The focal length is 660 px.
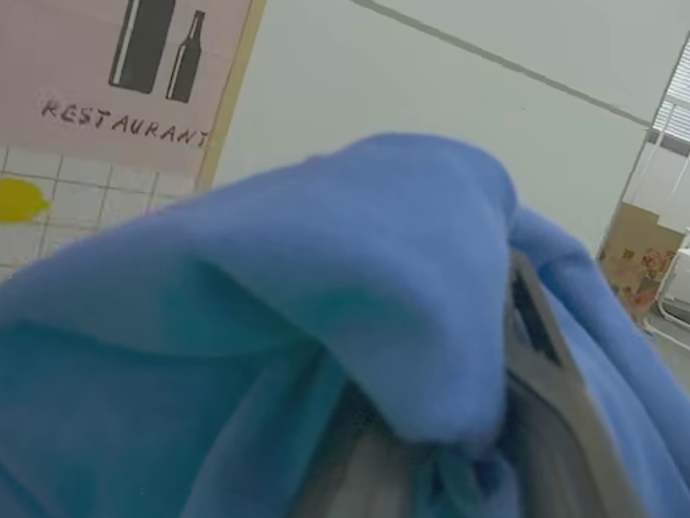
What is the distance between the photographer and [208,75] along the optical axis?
746 mm

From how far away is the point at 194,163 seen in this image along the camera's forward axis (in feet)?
2.57

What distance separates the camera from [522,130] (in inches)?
50.59

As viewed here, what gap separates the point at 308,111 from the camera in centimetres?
102.7

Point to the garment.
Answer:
[227, 329]

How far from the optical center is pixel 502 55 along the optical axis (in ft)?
3.84

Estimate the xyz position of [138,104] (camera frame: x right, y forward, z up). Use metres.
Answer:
(-0.217, 0.719, 0.165)

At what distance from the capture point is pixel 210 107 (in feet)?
2.50

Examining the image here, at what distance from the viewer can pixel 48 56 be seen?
65.6 cm

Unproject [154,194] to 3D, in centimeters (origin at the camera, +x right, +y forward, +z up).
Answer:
(-21.3, 76.9, 7.5)

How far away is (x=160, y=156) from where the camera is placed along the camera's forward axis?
759 mm
